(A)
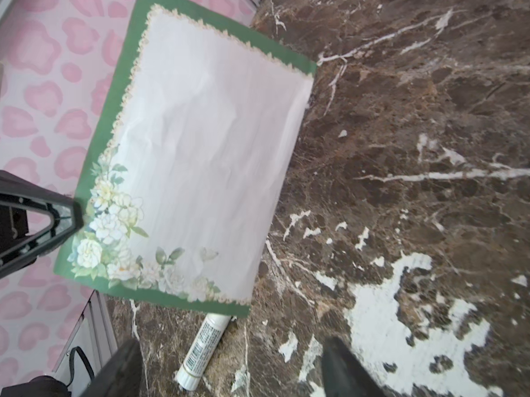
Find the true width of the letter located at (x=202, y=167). 4.8 inches
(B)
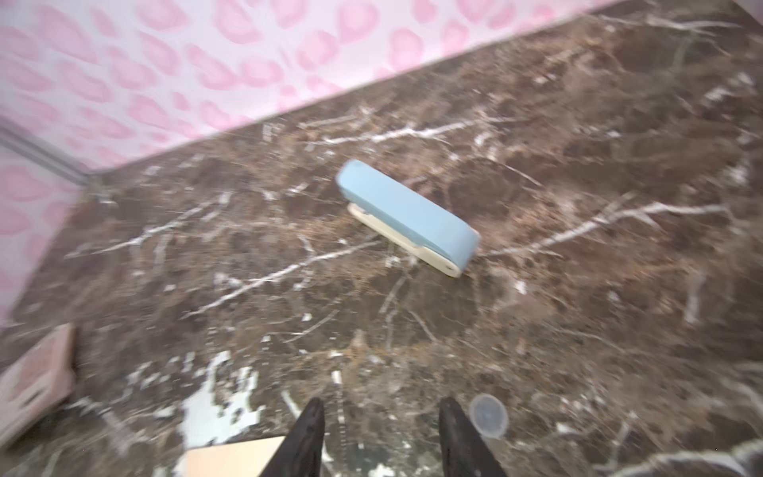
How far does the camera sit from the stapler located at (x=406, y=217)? 9.5 inches
